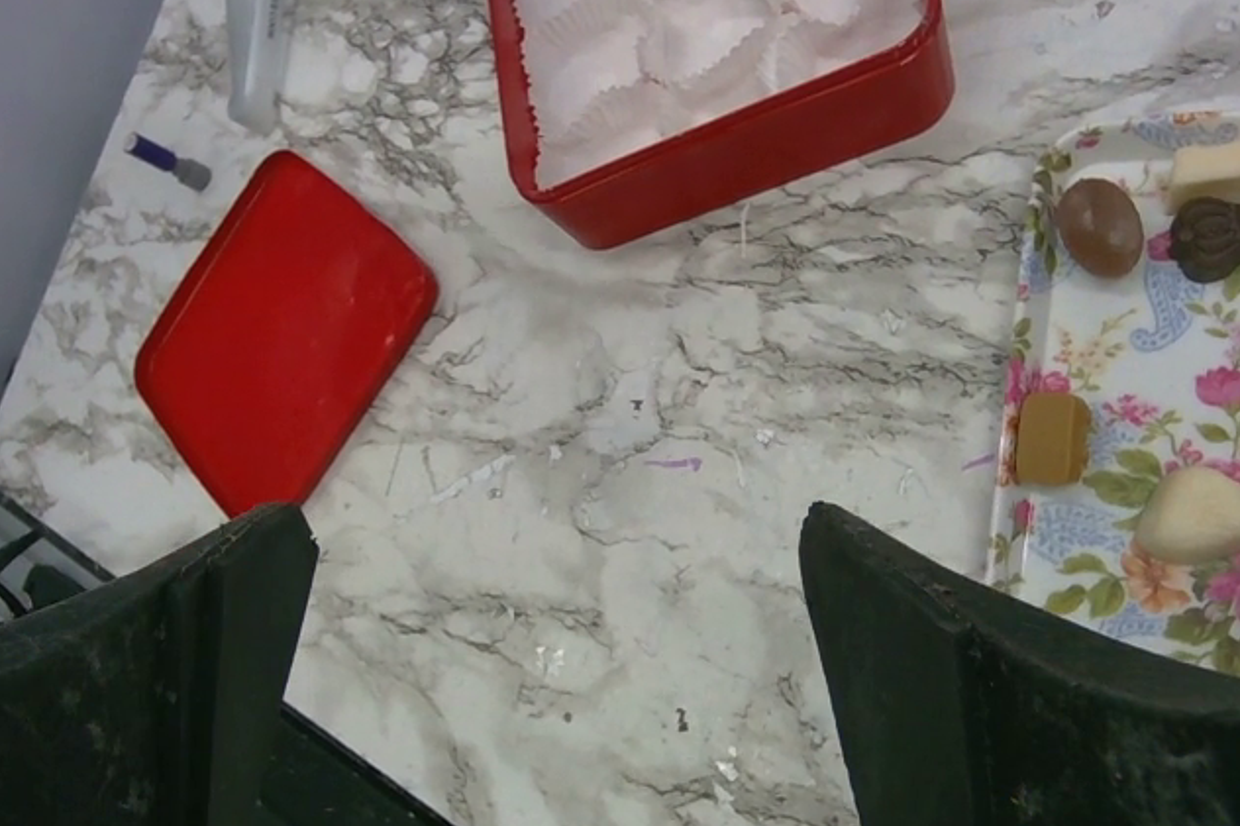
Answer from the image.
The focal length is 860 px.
Can u tell how long the chocolate at (1099, 222) is
1.4 inches.
I want to know how far the red box at (879, 99) is from the rectangular floral-print tray at (1197, 363).
5.8 inches.
How far back from the lens is the red box at (879, 99)?
12.9 inches.
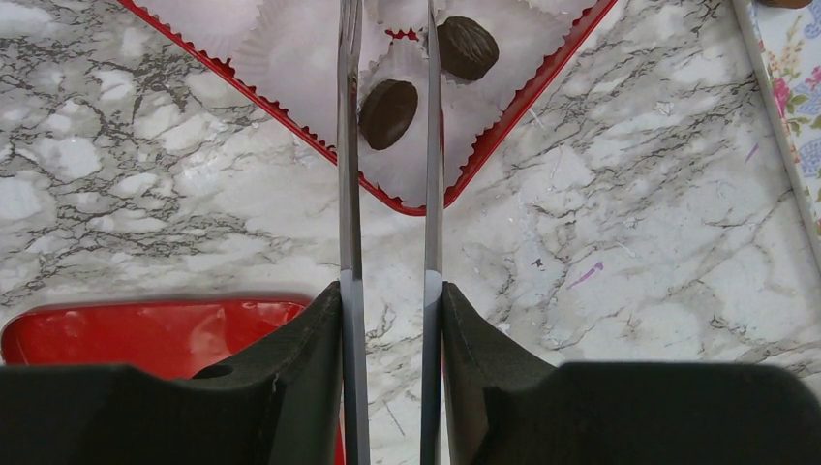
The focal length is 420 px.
I want to know how far the tray at (275, 111) is from the chocolate at (391, 101).
2.2 inches.
How far back from the lens is the tray at (275, 111)?
7.0 inches.
